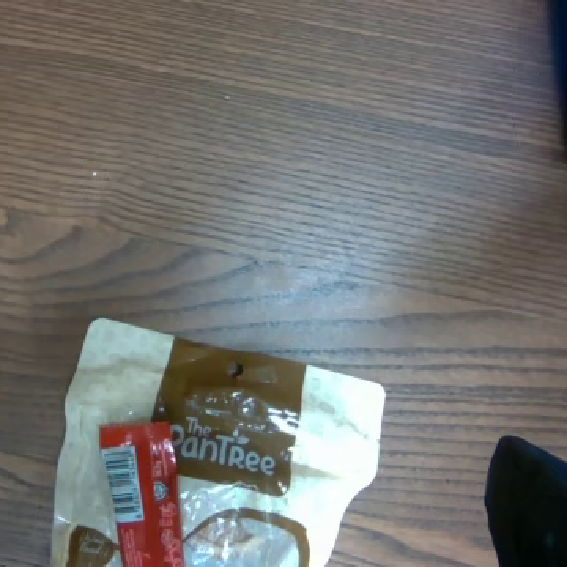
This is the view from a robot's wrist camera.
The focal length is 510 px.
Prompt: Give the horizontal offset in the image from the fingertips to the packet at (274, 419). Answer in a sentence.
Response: In the left-right direction, the packet at (274, 419) is displaced from the claw by 0.031 metres to the right.

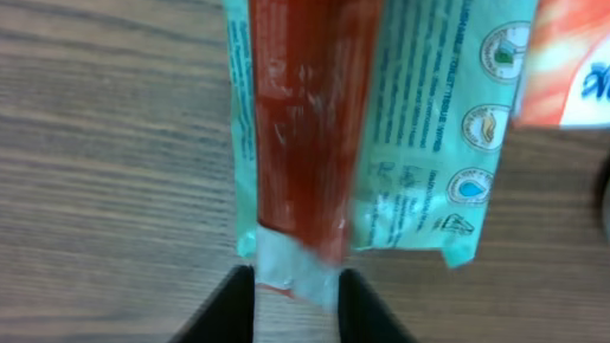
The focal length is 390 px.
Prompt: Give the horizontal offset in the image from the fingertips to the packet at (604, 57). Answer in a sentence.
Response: In the left-right direction, the packet at (604, 57) is displaced from the claw by 0.070 metres to the right.

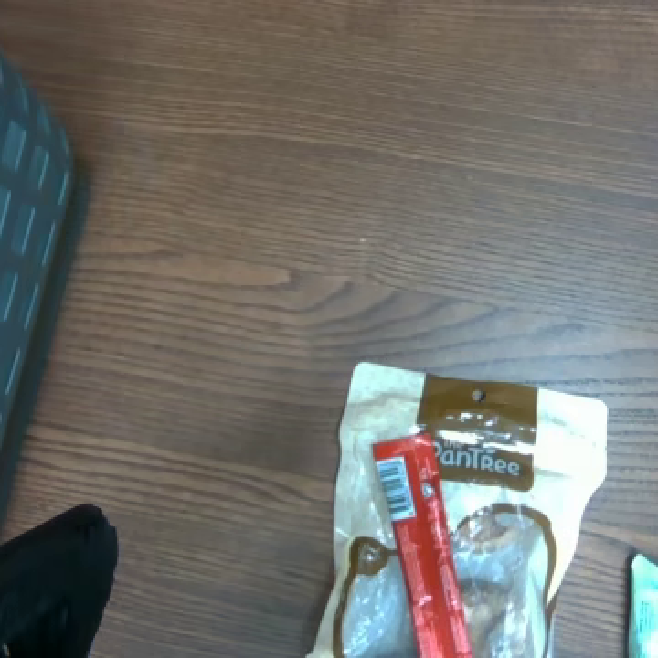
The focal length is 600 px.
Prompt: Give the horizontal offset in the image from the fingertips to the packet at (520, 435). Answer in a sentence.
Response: In the left-right direction, the packet at (520, 435) is displaced from the claw by 0.058 metres to the right.

